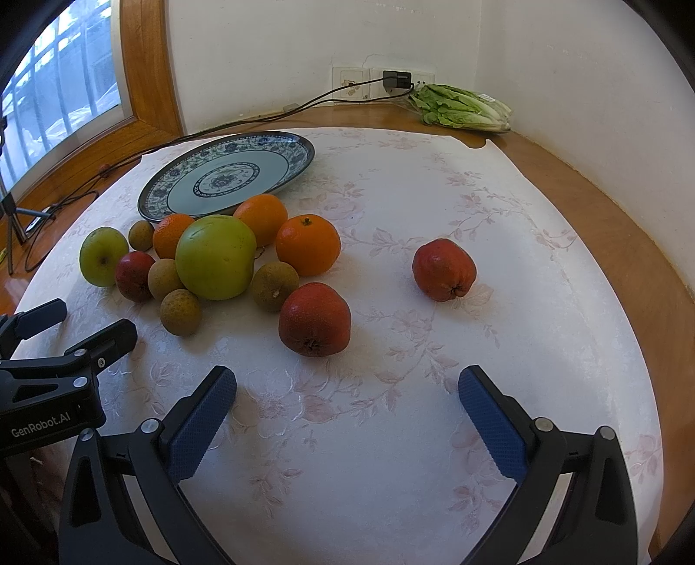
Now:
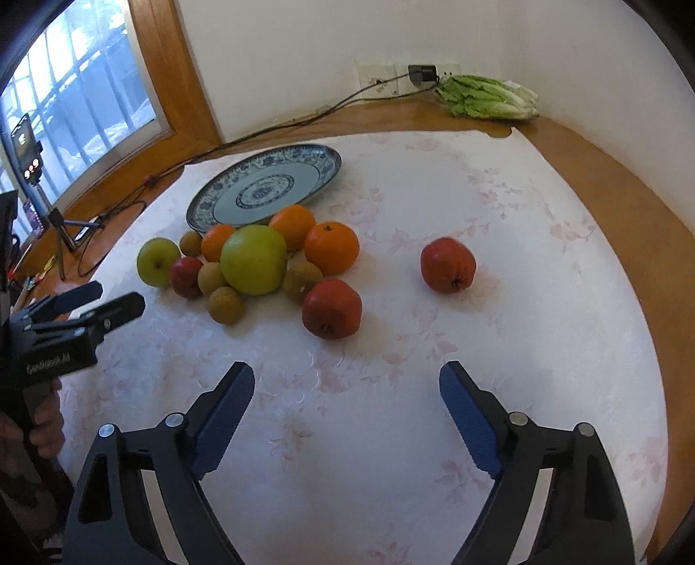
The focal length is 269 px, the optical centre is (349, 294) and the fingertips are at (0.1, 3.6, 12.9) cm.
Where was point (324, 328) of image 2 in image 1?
[309, 343]
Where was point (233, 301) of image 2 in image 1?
[190, 307]
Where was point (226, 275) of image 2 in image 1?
[182, 275]
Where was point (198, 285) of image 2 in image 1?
[148, 286]
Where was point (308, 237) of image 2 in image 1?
[281, 232]
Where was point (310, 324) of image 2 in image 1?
[290, 337]
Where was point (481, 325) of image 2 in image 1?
[479, 336]
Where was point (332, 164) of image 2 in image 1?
[303, 154]
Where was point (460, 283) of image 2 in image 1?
[459, 290]
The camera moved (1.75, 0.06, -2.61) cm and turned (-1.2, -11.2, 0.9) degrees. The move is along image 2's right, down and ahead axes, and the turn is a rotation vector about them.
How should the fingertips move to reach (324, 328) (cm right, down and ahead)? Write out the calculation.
Match in image 1: (309, 343)
Lens distortion: small
Corrected for the turn = (309, 343) rotated by (1.2, 11.2, -0.9) degrees = (363, 337)
Shift in x = 363 - 324 = 39 px
Pixels from centre = 363 - 349 = 14 px
Depth = (focal length * move right - pixels from centre * move ahead) / shift = (269 * 1.75 - 14 * (-2.61)) / 39 = (470.75 - (-36.54)) / 39 = 507.29 / 39 = 13.0 cm
Right of the camera = (x - centre x) * depth / focal length = (324 - 349) * 13.0 / 269 = -1.2 cm
Down from the camera = (y - centre y) * depth / focal length = (328 - 294) * 13.0 / 269 = 1.6 cm
Offset = (right, down, depth) - fingertips = (-1.2, 1.6, 13.0) - (0.1, 3.6, 12.9) = (-1.3, -2.0, 0.1) cm
Would the fingertips close on that exact spot? no
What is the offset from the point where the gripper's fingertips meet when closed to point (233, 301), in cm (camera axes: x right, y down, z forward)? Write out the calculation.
Match in image 1: (190, 307)
Lens distortion: too large to triangulate
Estimated depth ~ 15.9 cm
Right of the camera ~ -7.3 cm
Down from the camera ~ 0.5 cm
Offset = (right, down, depth) - fingertips = (-7.3, 0.5, 15.9) - (0.1, 3.6, 12.9) = (-7.4, -3.1, 3.0) cm
Would the fingertips close on that exact spot? no
